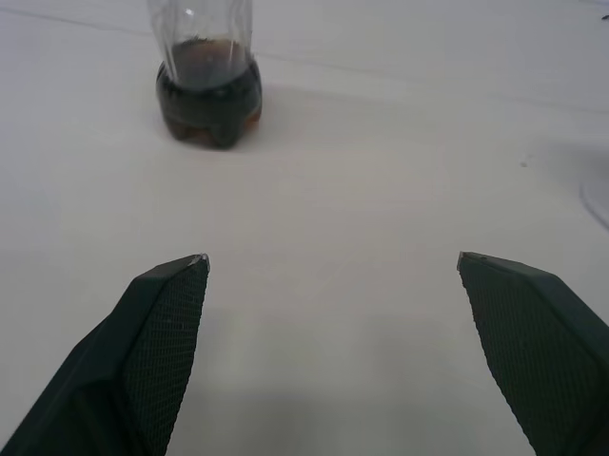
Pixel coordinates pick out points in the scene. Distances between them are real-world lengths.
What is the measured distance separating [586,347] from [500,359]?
2.3 centimetres

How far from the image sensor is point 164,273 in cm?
8.0

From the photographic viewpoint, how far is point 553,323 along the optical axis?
0.067 meters

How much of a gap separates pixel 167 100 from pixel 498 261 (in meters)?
0.176

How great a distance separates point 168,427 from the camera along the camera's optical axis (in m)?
0.072

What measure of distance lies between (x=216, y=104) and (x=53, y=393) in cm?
16.3

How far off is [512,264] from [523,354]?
0.069 feet

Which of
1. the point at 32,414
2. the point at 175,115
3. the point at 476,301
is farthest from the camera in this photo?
the point at 175,115

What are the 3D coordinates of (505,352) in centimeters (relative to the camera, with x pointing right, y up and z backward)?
(4.3, -2.6, -7.9)

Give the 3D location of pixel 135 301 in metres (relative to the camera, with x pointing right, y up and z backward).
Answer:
(-0.031, -0.013, -0.069)

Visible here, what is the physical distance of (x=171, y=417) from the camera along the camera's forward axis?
74 mm

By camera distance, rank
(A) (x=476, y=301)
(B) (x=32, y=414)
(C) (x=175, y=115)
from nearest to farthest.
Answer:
(B) (x=32, y=414)
(A) (x=476, y=301)
(C) (x=175, y=115)

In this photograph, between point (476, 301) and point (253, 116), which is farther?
point (253, 116)

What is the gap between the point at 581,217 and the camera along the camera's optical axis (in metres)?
0.218

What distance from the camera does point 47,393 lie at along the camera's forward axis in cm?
5.7

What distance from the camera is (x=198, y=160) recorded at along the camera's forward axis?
0.675ft

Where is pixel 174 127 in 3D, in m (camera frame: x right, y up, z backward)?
(-0.072, 0.056, -0.206)

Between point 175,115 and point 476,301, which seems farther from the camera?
point 175,115

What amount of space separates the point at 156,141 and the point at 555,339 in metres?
0.206

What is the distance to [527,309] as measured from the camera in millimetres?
73

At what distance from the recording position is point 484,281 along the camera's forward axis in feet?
0.292

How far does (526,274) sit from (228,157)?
0.168m

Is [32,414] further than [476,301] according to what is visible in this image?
No
